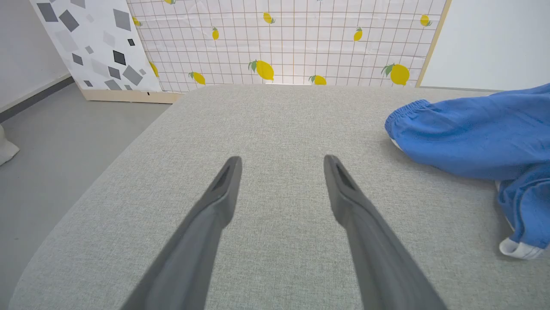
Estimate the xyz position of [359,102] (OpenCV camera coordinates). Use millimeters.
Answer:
(156, -81, 385)

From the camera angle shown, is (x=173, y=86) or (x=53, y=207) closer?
(x=53, y=207)

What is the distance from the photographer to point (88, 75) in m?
1.107

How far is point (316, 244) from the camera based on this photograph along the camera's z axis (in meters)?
0.199

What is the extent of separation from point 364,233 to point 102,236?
27.5 centimetres

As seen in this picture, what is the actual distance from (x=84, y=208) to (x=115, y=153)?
0.756 meters

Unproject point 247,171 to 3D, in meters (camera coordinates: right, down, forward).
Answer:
(-0.034, 0.032, 0.267)

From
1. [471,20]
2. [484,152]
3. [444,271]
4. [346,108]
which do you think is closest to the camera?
[444,271]

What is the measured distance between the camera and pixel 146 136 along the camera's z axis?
0.360 m

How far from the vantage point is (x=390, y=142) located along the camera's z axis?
0.289 meters

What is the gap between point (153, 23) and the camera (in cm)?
88.4

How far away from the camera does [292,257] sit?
7.59 inches

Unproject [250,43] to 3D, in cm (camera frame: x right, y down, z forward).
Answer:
(-10.3, -43.4, 88.3)

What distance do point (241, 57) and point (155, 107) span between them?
1.896 ft

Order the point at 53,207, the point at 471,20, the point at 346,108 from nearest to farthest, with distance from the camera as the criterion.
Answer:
1. the point at 346,108
2. the point at 53,207
3. the point at 471,20

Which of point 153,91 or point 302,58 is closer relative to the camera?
point 302,58

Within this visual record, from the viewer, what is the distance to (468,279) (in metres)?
0.170

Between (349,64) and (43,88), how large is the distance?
1911 millimetres

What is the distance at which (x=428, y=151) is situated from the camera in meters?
0.231

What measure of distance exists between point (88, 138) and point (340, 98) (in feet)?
3.791

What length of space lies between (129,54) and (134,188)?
3.359 feet

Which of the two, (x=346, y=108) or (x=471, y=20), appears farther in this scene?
(x=471, y=20)

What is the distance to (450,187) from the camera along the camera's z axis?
0.231m
